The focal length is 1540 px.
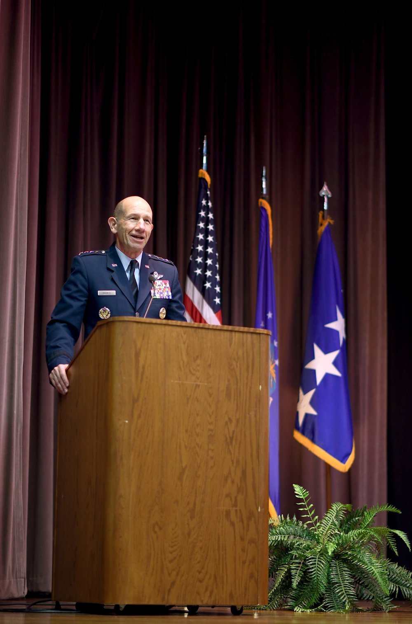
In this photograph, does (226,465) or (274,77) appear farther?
(274,77)

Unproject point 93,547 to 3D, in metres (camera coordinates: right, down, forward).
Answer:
(-0.32, 0.67, 4.36)

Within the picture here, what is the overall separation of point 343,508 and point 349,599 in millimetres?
1048

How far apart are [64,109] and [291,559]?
147 inches

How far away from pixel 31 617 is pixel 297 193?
7.20m

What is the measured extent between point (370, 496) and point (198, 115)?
9.66 ft

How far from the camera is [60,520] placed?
5.06 metres

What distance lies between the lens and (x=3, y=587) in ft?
24.9

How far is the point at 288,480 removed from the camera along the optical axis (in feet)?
34.7

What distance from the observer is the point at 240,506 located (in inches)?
177

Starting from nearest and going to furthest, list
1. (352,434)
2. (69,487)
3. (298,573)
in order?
(69,487) < (298,573) < (352,434)

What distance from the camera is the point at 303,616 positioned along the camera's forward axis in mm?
5531

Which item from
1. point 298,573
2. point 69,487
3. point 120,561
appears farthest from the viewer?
point 298,573

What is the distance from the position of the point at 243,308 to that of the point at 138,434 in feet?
21.8

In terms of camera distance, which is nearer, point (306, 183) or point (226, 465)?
point (226, 465)

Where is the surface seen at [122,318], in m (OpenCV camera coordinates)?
(-0.24, 0.02, 4.38)

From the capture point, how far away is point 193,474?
441 centimetres

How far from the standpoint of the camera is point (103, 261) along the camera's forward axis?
5.73 metres

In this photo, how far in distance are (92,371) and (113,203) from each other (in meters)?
5.38

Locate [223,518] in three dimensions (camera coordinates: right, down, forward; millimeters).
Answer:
(50, 591, 4430)

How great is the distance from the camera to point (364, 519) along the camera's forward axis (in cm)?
746

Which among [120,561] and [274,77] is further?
[274,77]

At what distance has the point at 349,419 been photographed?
385 inches
